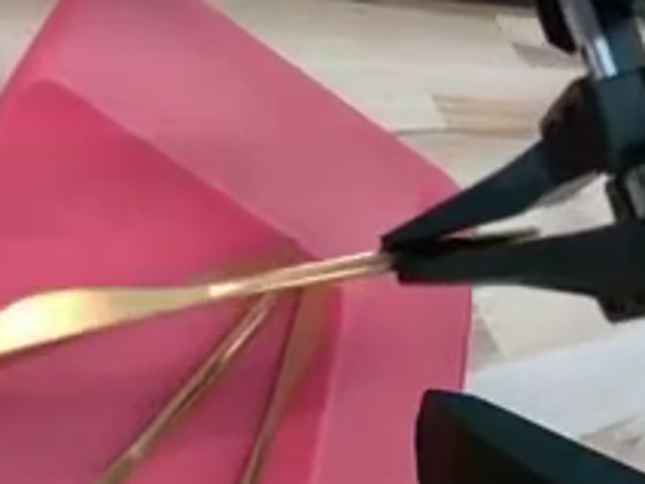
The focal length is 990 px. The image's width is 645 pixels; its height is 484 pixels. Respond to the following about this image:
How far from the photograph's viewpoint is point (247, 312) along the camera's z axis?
1.268 ft

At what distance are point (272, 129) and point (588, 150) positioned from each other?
4.85 inches

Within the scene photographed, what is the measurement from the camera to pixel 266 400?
0.372m

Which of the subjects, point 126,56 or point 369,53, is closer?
point 126,56

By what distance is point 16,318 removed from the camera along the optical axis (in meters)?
0.304

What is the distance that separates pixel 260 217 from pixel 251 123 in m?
0.044

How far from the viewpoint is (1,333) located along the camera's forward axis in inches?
11.75

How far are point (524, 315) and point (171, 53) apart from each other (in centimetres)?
23.8

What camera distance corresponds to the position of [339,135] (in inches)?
15.54

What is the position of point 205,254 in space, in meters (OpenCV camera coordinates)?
(-0.047, 0.005, 0.386)

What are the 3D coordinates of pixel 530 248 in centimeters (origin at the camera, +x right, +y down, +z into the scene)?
(5.9, 0.2, 31.2)

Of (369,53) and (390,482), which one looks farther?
(369,53)

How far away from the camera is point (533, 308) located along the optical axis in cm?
52.4

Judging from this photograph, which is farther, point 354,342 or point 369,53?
point 369,53

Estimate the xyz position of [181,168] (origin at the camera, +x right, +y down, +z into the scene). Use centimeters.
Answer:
(-5.9, -3.0, 40.1)

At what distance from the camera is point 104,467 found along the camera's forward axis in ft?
1.022

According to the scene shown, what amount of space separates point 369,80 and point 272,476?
0.818 feet

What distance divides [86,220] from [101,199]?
0.013 meters

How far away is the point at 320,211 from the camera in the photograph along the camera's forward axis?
414 millimetres

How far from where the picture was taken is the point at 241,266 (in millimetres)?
396

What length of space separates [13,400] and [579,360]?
31.7 cm
